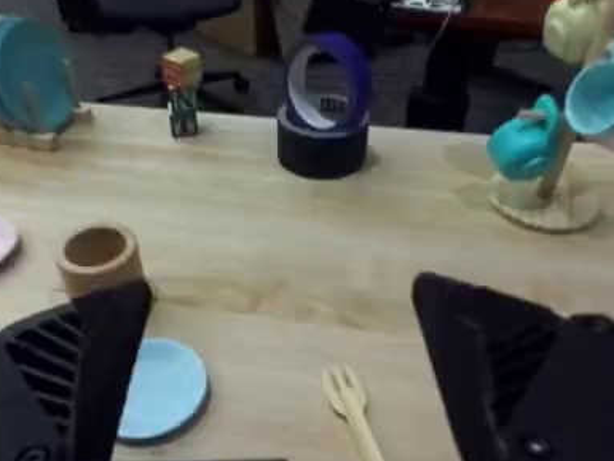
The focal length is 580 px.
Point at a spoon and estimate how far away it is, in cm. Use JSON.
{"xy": [342, 386], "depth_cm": 39.2}
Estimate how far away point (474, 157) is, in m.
0.61
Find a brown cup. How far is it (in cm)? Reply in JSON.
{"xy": [98, 260], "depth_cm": 44.1}
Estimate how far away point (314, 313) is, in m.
0.45
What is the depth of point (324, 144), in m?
0.56
